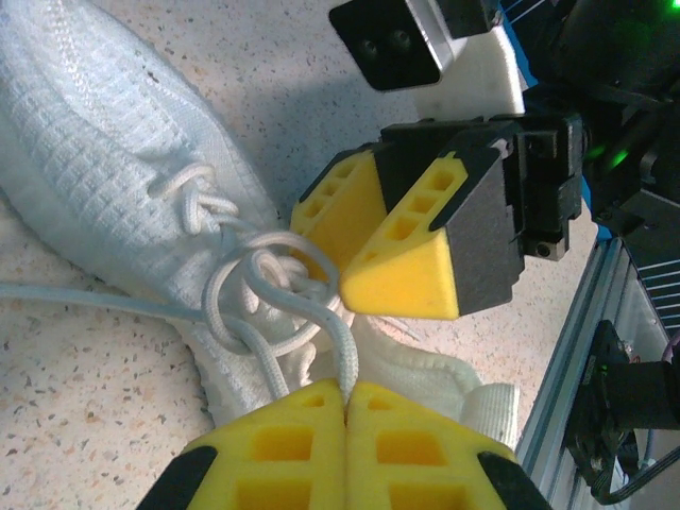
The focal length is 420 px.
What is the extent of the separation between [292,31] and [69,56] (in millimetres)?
163

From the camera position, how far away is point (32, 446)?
0.449 ft

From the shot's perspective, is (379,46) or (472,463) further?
(379,46)

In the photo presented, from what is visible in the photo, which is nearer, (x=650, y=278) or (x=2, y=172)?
(x=2, y=172)

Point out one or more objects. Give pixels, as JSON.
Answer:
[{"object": "loose knot", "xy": [255, 298]}]

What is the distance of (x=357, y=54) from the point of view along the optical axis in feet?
0.56

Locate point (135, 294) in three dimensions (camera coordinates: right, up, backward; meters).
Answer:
(-0.076, -0.015, -0.153)

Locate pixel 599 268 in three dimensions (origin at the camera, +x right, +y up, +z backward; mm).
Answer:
(357, -19, -564)

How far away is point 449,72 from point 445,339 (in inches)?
7.33

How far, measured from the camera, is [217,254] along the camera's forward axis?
5.89 inches

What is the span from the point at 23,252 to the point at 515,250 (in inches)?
7.29

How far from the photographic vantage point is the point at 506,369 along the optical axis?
1.098 feet

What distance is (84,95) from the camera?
0.501 ft

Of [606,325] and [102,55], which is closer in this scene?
[102,55]

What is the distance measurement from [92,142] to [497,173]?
13.6cm

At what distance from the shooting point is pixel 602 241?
2.058 feet

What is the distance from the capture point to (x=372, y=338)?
0.518 ft

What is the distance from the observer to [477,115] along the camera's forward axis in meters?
0.17
